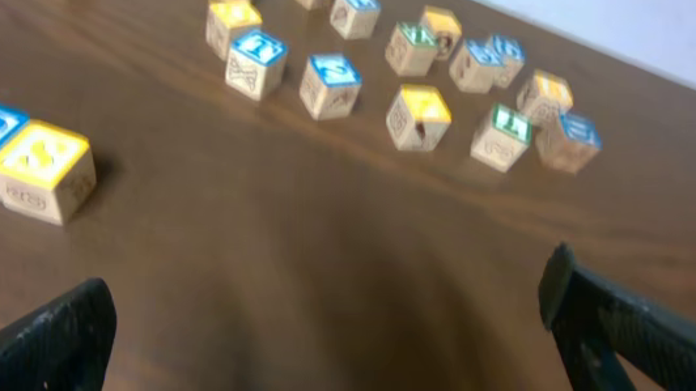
Operator: From the camera's view, can you rule out the pineapple-marked cube at pixel [330, 85] being to the right of the yellow cube at pixel [437, 20]?
Robot: yes
Operator: If a visual-servo error is the pineapple-marked cube at pixel [330, 85]'s pixel position minus the yellow cube at pixel [437, 20]'s, does the x part of that error point right or left?
Robot: left
